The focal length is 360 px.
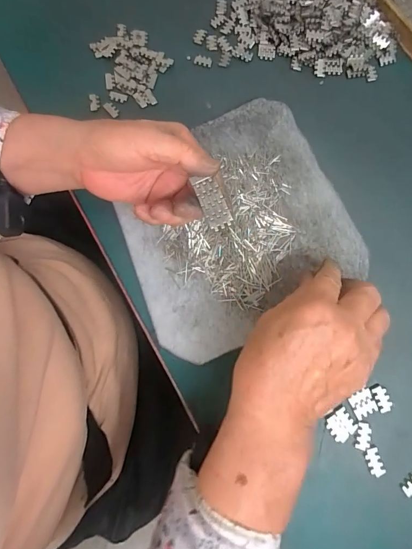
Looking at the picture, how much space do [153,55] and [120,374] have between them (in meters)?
0.346

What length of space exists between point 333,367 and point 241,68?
0.322 meters

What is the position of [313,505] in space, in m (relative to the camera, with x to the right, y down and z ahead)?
(0.091, 0.176, 0.334)

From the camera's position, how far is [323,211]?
0.341 meters

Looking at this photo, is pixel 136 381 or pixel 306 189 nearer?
pixel 306 189

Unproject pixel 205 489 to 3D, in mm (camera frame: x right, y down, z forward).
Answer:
(2, 120, 249)

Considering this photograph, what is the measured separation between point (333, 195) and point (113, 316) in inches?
10.24

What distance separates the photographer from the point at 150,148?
0.247 meters

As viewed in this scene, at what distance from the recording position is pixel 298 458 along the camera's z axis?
24.8cm

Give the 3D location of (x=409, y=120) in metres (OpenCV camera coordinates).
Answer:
(0.225, -0.173, 0.349)

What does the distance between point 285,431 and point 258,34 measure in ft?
1.277

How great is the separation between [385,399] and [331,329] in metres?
0.138

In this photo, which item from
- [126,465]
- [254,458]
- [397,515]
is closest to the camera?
[254,458]

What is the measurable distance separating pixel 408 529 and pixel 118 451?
266 mm

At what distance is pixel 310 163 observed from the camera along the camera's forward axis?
1.132ft

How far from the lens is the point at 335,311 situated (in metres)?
0.246

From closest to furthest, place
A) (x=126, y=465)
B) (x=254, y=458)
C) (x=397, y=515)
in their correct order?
1. (x=254, y=458)
2. (x=397, y=515)
3. (x=126, y=465)

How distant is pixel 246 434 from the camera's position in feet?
0.805

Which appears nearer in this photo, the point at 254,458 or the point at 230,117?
the point at 254,458

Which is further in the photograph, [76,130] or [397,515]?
[397,515]

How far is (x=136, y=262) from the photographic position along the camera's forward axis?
1.129 feet

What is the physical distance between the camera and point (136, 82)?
360 mm

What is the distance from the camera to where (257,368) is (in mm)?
250
